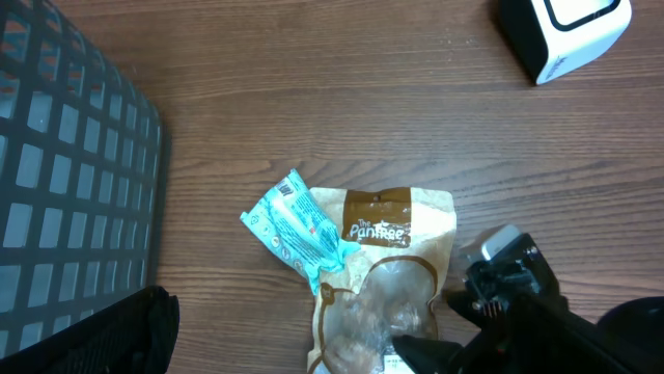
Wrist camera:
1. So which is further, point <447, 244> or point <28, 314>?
point <447, 244>
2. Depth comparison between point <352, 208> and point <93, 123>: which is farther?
point <352, 208>
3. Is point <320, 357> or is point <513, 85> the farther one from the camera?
point <513, 85>
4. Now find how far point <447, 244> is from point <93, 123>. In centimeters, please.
32.4 centimetres
